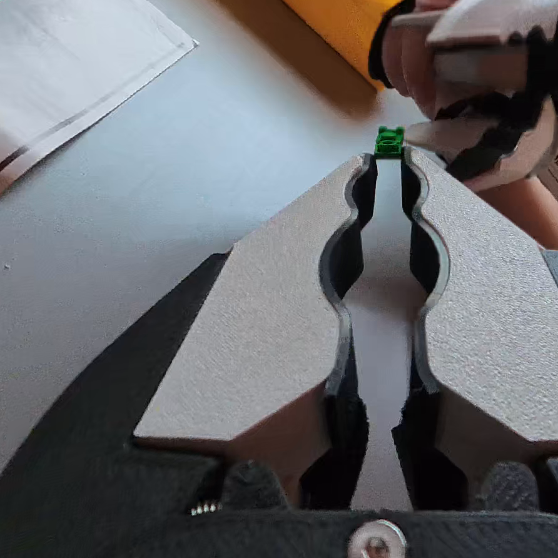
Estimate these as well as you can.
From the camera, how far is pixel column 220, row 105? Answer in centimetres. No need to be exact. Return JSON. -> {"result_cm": 32}
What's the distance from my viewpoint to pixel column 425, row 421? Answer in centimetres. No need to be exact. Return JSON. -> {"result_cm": 8}
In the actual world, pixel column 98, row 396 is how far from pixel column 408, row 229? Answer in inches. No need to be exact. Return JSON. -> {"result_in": 14}
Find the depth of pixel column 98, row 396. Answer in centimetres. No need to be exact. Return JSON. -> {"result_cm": 8}
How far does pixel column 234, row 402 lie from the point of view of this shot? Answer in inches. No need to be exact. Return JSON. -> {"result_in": 3}
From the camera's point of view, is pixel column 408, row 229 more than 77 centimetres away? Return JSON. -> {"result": false}
